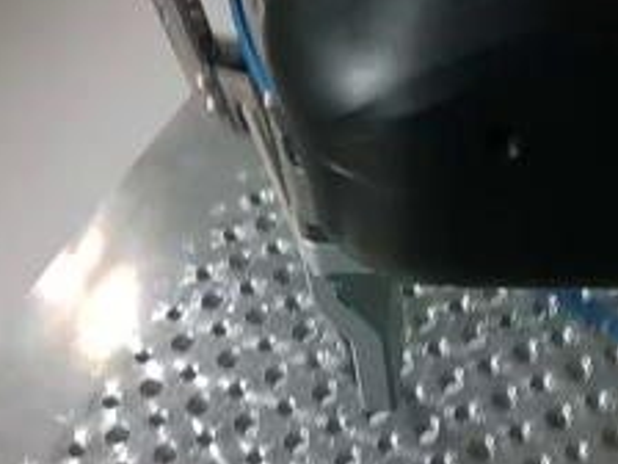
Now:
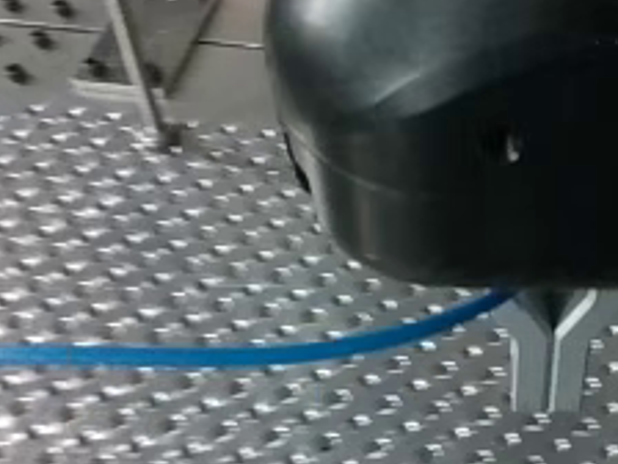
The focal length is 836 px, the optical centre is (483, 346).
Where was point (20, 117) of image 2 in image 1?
out of view
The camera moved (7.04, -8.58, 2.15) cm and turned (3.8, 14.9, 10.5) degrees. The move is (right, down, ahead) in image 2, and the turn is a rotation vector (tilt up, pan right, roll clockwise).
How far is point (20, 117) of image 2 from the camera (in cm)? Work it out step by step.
Match in image 1: out of view, so can't triangulate
Depth: about 43.0 cm
